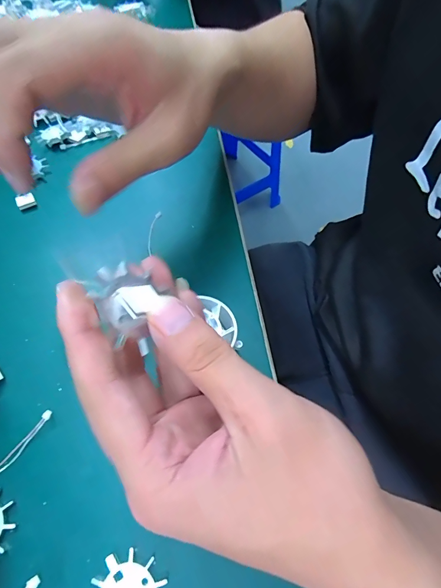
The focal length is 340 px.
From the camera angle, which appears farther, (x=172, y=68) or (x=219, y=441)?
(x=172, y=68)

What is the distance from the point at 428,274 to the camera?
10.94 inches

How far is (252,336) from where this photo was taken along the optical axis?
1.056 ft

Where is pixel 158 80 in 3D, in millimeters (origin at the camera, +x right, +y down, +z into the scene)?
(-30, -102, 169)

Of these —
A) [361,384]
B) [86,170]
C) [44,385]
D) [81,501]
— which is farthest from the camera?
[361,384]

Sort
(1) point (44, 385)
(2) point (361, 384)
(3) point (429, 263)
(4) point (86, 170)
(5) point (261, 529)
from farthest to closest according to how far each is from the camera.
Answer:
(2) point (361, 384) > (3) point (429, 263) > (1) point (44, 385) > (4) point (86, 170) > (5) point (261, 529)

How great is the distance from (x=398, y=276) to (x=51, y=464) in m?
0.307

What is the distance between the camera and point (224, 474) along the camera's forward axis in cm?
11.2

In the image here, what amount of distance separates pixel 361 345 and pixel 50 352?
27.3 centimetres

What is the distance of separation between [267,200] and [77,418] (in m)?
1.181

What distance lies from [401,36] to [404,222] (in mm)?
128

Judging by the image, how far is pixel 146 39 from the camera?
159mm

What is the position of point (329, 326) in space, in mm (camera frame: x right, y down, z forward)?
(116, 36, 376)

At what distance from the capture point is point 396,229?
1.011ft

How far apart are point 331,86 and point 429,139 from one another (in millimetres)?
105

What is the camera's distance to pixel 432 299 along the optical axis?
27.8cm

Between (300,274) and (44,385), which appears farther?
(300,274)

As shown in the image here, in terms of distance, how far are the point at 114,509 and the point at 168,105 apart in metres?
0.228

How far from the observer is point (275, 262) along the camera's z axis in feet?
1.559

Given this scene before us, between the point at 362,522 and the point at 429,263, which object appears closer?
the point at 362,522

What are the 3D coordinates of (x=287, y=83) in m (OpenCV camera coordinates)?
(0.055, -0.177, 0.307)

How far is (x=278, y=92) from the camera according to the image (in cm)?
30.6

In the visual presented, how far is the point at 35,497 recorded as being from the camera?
192 millimetres
